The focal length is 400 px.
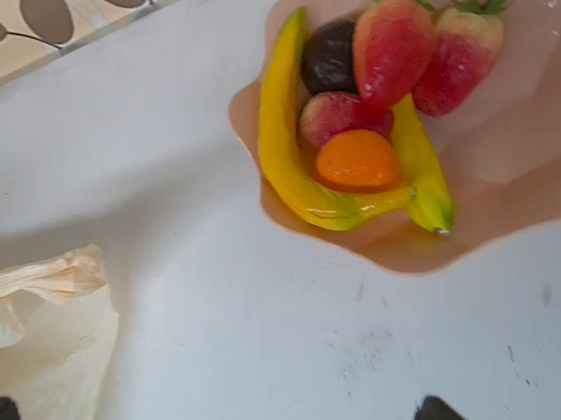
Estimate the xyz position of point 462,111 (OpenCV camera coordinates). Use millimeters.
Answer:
(137, -73, 333)

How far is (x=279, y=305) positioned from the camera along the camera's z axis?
1.114 feet

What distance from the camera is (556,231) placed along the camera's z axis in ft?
1.003

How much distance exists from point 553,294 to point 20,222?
52.2 centimetres

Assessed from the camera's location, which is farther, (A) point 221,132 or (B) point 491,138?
(A) point 221,132

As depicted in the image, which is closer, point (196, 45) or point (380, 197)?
point (380, 197)

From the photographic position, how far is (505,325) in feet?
0.977

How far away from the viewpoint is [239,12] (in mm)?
443

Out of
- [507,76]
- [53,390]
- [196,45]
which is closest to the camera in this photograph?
[507,76]

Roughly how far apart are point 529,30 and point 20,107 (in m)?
0.578

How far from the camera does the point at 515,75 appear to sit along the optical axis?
1.026 ft

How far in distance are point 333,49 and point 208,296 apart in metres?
0.221

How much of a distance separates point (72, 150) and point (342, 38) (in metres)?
0.341

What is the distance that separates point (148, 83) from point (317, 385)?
352 mm

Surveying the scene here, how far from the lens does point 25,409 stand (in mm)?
370

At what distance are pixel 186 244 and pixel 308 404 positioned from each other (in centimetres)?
16.7

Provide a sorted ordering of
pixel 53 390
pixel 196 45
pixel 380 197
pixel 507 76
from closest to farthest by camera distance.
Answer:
pixel 380 197 < pixel 507 76 < pixel 53 390 < pixel 196 45

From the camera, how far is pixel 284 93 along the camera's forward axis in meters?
0.312

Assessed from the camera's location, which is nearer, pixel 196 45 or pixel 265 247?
pixel 265 247

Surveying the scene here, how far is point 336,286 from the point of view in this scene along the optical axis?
332mm

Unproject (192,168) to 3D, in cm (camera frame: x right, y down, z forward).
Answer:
(-9.2, -4.0, 40.0)

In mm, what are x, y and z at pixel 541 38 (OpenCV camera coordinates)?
(174, -111, 300)

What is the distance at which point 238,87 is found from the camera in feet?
1.354
